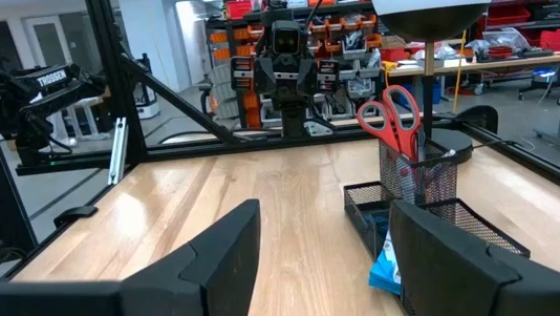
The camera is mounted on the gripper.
the depth at pixel x=72, y=271 (cm)?
41.2

the depth at pixel x=520, y=206 (cm)?
42.7

the depth at pixel x=220, y=84 (cm)?
289.8

